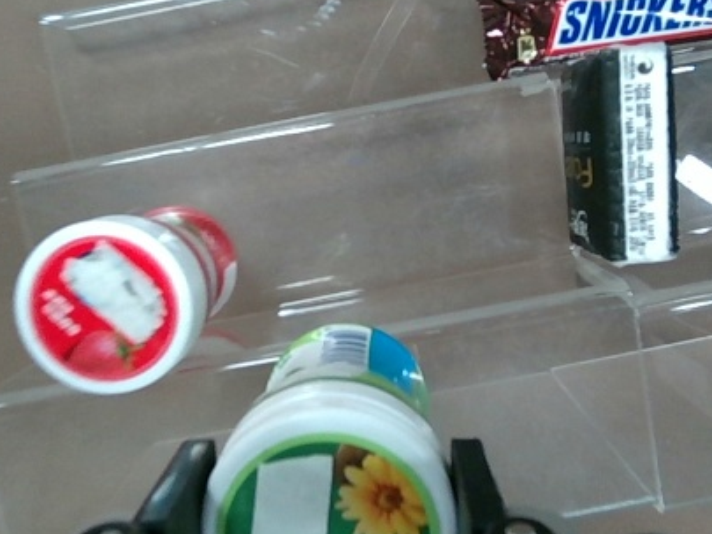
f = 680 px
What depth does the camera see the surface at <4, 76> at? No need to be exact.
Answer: About 15 inches.
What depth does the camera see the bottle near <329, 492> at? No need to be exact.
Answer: About 6 inches.
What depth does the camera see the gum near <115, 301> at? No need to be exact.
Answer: About 8 inches.
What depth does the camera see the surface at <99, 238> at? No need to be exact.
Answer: About 8 inches.
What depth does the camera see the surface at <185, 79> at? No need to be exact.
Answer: About 14 inches.
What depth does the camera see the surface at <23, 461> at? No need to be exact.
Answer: About 10 inches.
